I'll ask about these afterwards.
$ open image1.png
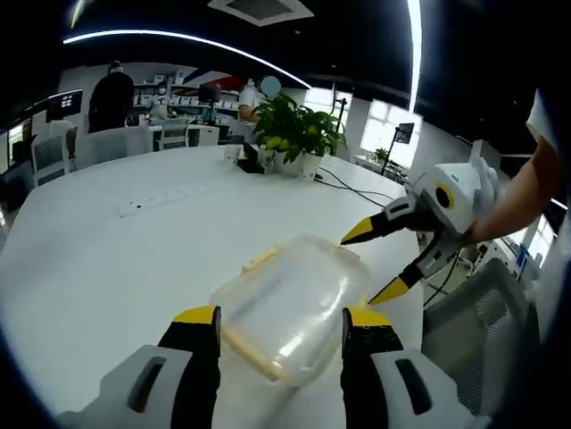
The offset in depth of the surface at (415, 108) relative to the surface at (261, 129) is 3057 millimeters.
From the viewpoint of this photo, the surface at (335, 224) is 461 millimeters away.
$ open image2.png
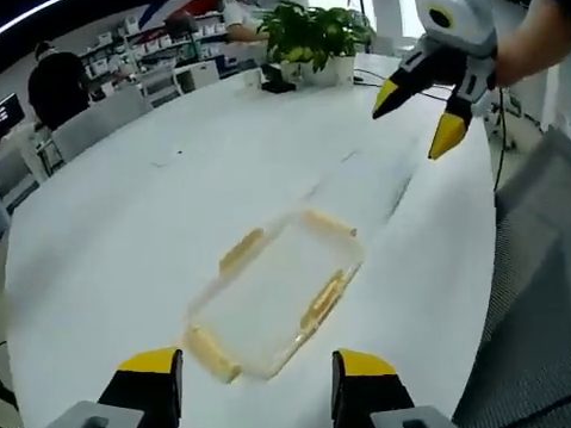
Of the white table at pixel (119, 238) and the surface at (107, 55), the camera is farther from the surface at (107, 55).
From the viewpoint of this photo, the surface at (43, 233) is 371 millimeters away.
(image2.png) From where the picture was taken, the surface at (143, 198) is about 389 millimeters away.
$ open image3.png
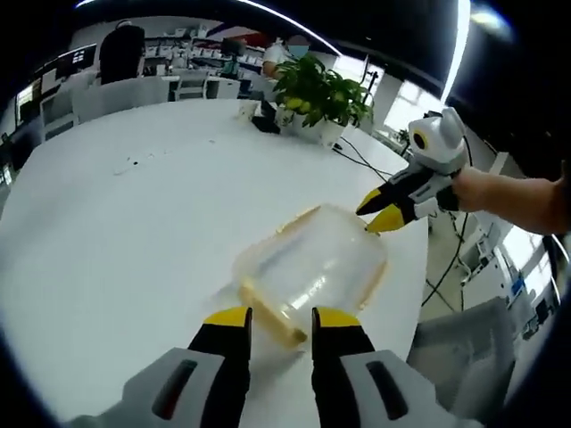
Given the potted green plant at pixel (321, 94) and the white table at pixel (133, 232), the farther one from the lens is the potted green plant.
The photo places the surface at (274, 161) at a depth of 443 millimeters.
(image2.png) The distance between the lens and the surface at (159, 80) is 2487 millimeters.
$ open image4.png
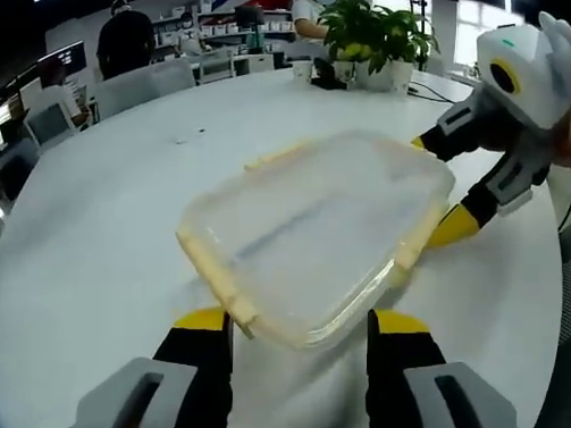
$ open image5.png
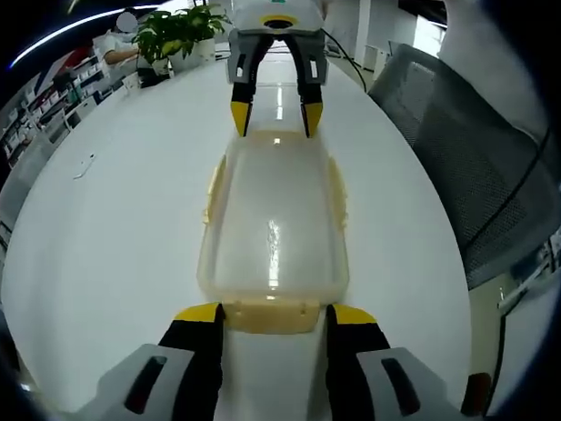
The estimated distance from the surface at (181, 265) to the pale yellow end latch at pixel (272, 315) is 84 millimeters.
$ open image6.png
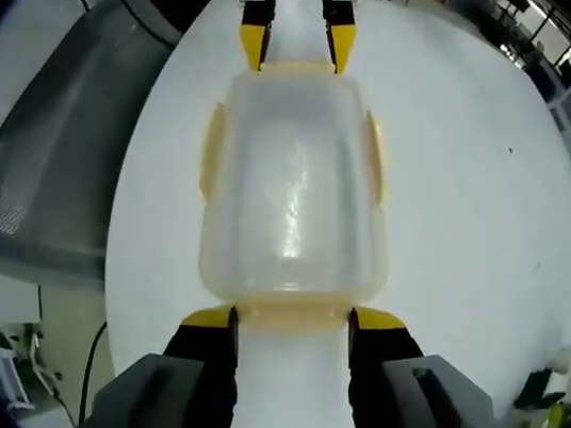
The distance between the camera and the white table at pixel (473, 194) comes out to 205 millimeters.
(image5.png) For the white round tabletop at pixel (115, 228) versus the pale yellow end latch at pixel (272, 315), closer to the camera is the pale yellow end latch.
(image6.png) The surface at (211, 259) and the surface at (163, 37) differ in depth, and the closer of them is the surface at (211, 259).
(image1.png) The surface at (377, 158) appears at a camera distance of 3909 millimeters.
